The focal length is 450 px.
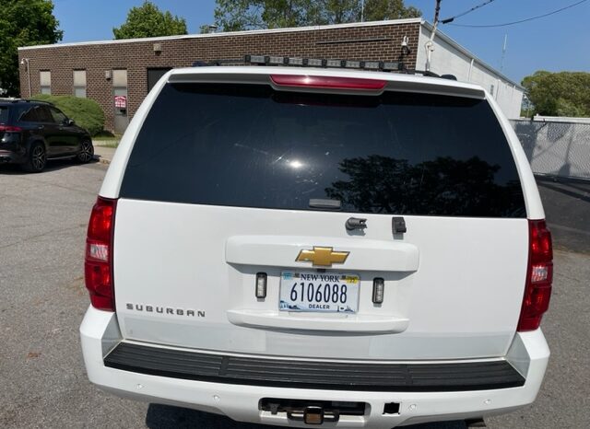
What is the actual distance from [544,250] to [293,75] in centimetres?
138

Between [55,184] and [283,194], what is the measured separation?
9.92 meters

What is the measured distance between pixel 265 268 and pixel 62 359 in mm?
2223

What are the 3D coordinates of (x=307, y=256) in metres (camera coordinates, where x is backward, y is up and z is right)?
(-1.90, -0.18, 0.05)

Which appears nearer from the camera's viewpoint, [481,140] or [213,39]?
[481,140]

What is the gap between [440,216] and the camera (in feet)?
6.36

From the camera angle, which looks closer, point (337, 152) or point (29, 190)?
point (337, 152)

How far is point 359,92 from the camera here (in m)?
2.02

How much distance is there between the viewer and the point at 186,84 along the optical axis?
2111 millimetres

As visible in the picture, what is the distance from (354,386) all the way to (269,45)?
15.4 meters

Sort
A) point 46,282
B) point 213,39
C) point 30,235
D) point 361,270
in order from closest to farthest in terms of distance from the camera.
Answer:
point 361,270, point 46,282, point 30,235, point 213,39

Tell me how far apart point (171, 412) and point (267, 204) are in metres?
1.67

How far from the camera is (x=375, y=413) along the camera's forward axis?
1.91m

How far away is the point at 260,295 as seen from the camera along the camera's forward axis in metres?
1.95

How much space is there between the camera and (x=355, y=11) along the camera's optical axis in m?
37.1

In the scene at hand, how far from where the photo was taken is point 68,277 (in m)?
4.87

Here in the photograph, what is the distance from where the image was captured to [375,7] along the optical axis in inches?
1588

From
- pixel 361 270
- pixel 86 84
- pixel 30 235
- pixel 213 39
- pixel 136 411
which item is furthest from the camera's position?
pixel 86 84

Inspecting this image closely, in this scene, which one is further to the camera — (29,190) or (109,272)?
(29,190)

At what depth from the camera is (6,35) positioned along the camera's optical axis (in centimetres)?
3341

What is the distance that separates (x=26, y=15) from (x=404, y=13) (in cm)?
3202

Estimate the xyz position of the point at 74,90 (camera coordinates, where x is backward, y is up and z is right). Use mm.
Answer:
(-22562, 6229, -11092)

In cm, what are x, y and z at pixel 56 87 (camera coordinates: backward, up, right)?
(-2305, 650, -1223)
